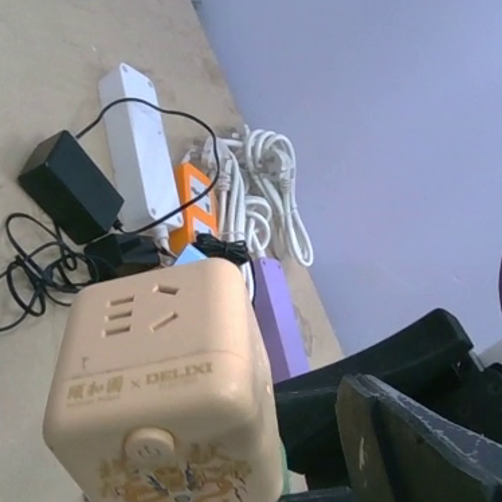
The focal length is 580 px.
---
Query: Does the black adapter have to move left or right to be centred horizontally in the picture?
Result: right
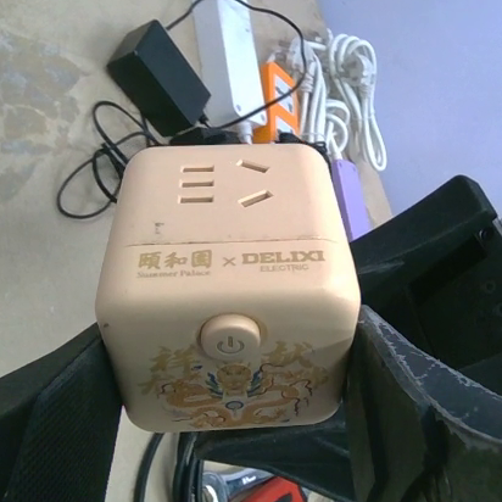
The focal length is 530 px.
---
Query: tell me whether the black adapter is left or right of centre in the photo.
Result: left
